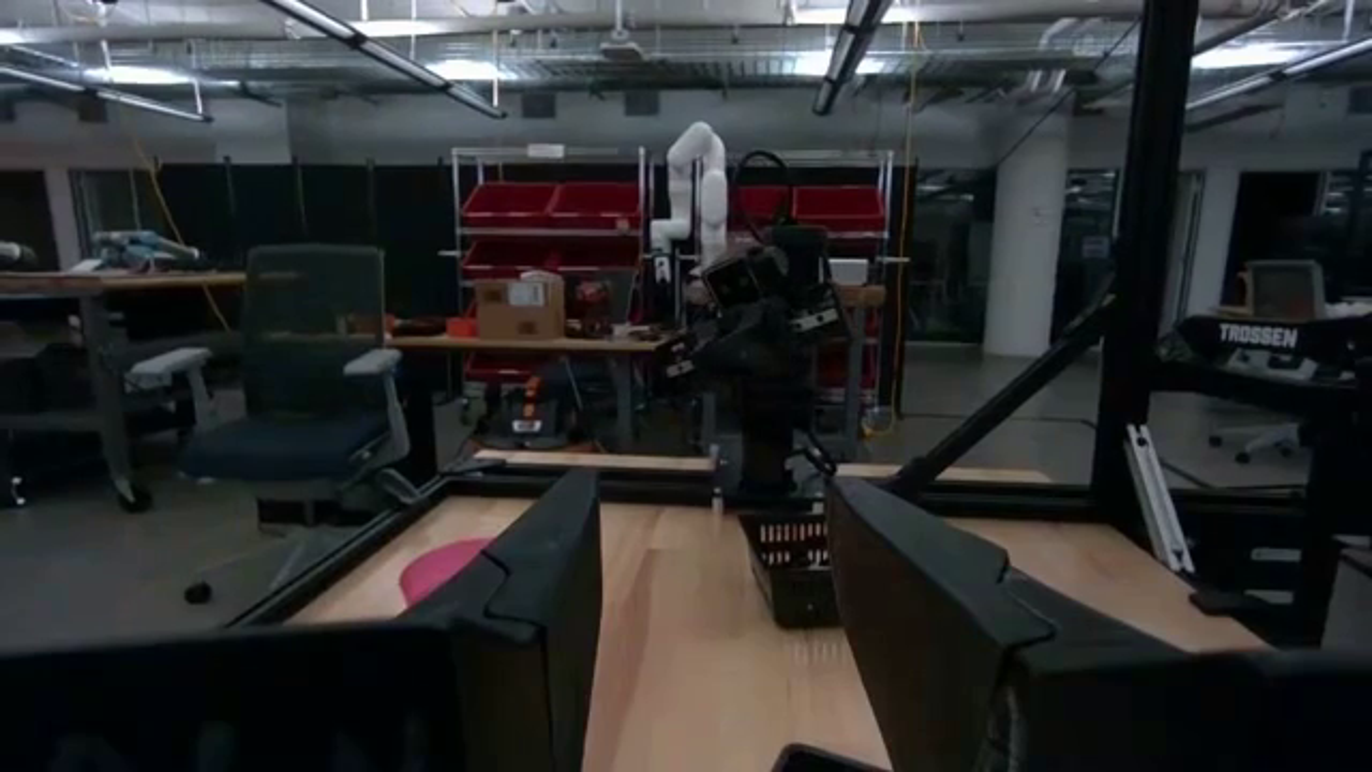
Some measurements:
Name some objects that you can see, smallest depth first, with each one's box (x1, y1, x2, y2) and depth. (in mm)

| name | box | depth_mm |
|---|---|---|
| wooden workbench | [294, 498, 1261, 772] | 457 |
| black plastic basket | [740, 515, 840, 628] | 595 |
| black office chair | [131, 244, 416, 588] | 2330 |
| cardboard box | [474, 279, 566, 341] | 2844 |
| red storage bin | [549, 182, 641, 234] | 3998 |
| red storage bin | [461, 182, 557, 227] | 4032 |
| red storage bin | [551, 240, 641, 272] | 4060 |
| red storage bin | [461, 240, 553, 279] | 4128 |

